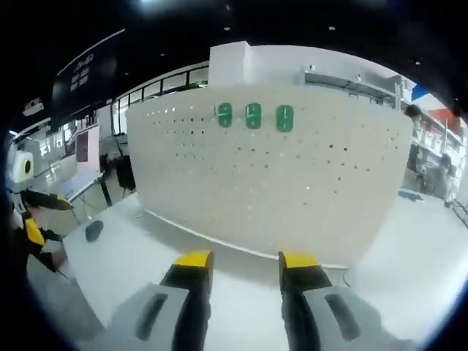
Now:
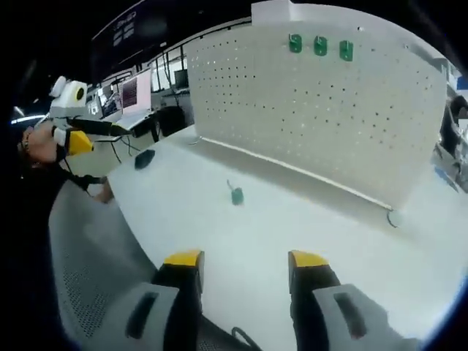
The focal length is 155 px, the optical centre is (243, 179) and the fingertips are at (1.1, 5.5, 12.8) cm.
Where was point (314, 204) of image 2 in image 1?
[261, 288]
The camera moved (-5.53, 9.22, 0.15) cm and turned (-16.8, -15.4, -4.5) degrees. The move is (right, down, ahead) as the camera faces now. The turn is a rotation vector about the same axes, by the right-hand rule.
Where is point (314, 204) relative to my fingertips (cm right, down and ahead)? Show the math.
In image 1: (261, 288)
Lens distortion: too large to triangulate
Depth by eye ≈ 30.3 cm
Right of the camera ≈ 15.1 cm
Down from the camera ≈ 5.3 cm
Offset = (right, down, depth) − fingertips = (15.1, 5.3, 30.3) − (1.1, 5.5, 12.8) = (14.0, -0.2, 17.5) cm
Would the fingertips close on that exact spot? no
